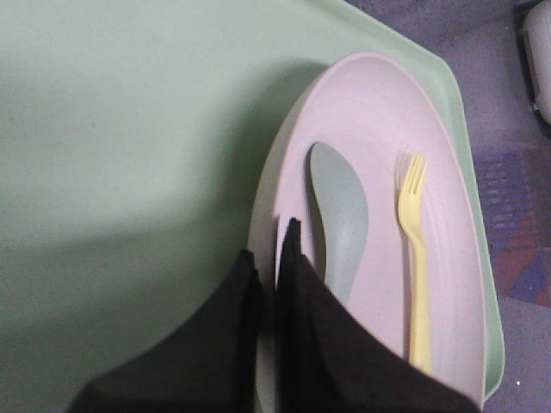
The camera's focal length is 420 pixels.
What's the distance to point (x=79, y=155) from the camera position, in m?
0.135 metres
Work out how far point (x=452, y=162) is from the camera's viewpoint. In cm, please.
29.5 centimetres
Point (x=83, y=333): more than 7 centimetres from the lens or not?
yes
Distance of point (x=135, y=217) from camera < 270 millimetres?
yes
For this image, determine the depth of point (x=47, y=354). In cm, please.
11.9 centimetres
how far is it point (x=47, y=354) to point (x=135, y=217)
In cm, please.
4.7 centimetres
